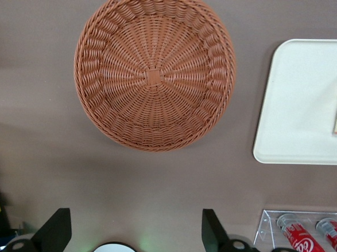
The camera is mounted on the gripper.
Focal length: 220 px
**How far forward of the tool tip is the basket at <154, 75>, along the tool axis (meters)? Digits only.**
0.304

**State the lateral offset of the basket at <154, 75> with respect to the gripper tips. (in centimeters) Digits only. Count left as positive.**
-1.4

